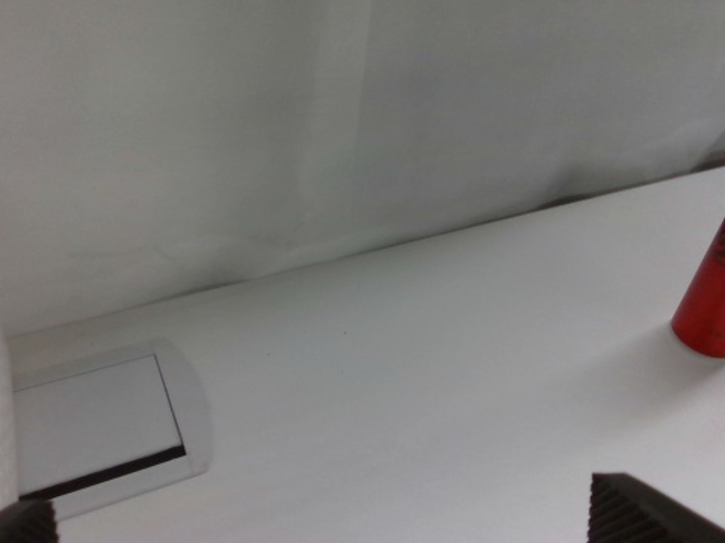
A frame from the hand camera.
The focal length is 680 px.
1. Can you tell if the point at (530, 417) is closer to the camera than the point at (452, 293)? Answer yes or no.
yes
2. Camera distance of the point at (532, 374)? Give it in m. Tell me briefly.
The depth is 0.478 m.
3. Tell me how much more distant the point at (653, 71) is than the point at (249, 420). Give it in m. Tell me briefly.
Looks like 0.172 m.
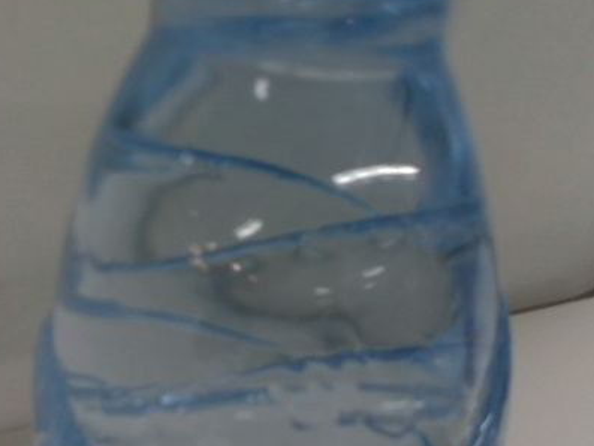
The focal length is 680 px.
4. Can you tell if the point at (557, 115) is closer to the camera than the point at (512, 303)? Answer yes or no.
yes
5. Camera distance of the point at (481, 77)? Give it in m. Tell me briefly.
The depth is 0.262 m.
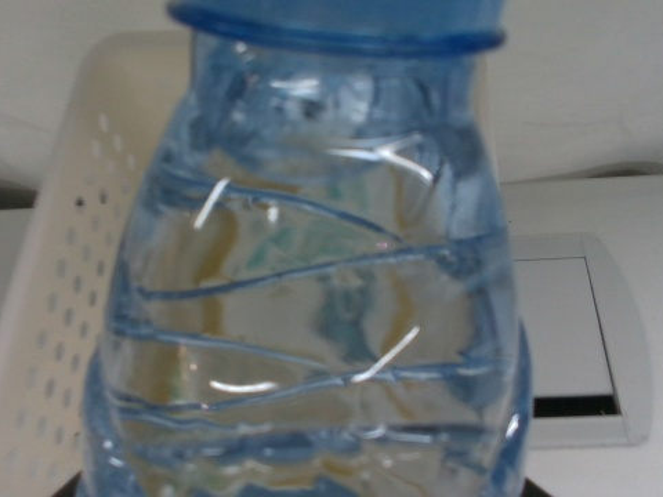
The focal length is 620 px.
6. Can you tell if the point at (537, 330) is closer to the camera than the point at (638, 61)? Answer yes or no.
no
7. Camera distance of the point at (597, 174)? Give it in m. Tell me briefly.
The depth is 0.395 m.
